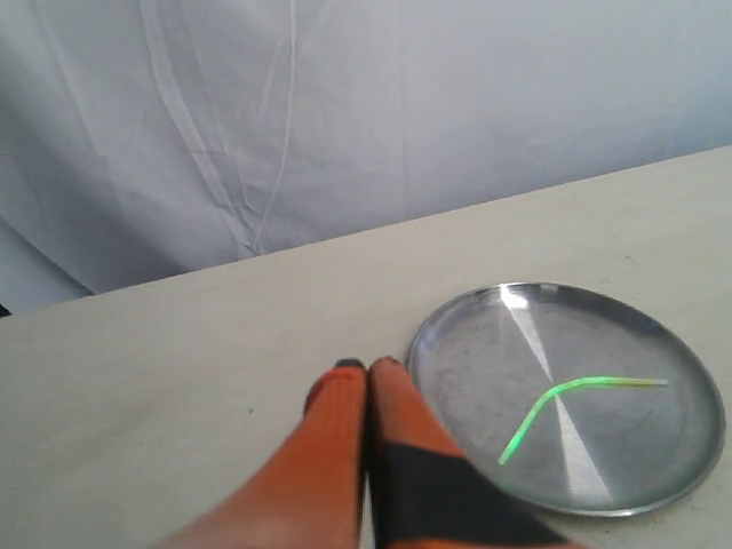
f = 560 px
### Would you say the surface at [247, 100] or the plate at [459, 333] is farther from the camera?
surface at [247, 100]

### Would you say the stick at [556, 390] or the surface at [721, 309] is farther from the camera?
surface at [721, 309]

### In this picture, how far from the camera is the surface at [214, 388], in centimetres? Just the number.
52.5

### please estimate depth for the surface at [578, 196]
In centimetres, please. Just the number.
79.1

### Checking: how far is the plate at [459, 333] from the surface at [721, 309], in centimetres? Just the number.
27.2

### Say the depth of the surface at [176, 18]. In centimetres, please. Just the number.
65.8

